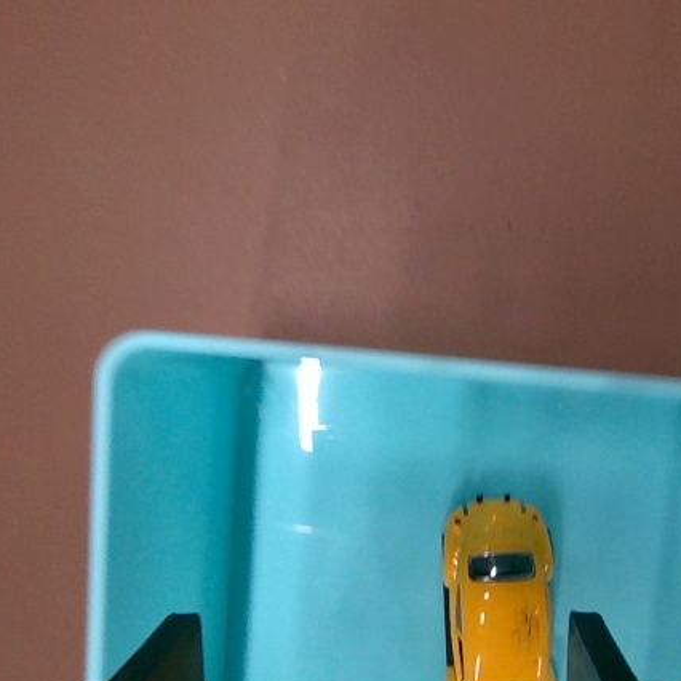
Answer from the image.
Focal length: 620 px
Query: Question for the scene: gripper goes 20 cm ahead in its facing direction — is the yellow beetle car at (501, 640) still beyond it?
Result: no
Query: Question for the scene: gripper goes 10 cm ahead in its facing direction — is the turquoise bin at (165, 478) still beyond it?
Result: no
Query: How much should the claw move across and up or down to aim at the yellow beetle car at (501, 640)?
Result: right by 3.9 cm; down by 3.7 cm
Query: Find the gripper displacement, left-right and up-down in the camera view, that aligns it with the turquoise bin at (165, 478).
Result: left by 7.9 cm; up by 2.8 cm
